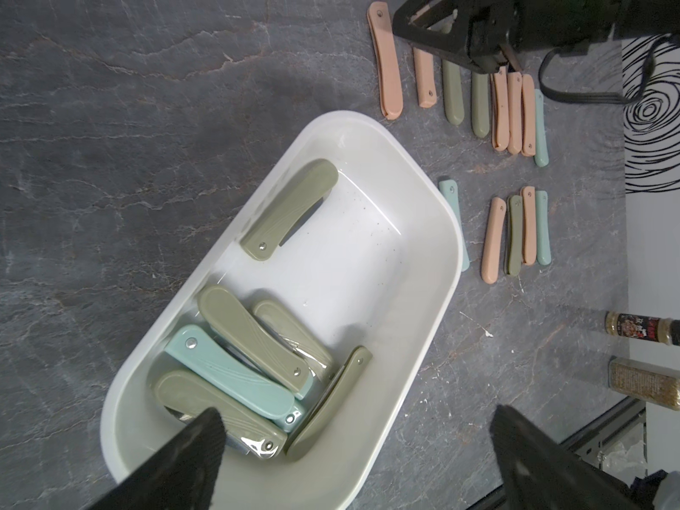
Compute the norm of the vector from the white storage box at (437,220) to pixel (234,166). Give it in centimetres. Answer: My estimate is 16.9 cm.
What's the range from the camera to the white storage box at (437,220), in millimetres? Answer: Roughly 242 mm.
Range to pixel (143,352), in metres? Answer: 0.142 m from the camera.
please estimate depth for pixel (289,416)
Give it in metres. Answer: Roughly 0.228 m.
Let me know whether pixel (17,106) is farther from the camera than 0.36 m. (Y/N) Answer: N
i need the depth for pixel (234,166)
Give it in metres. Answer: About 0.223 m.
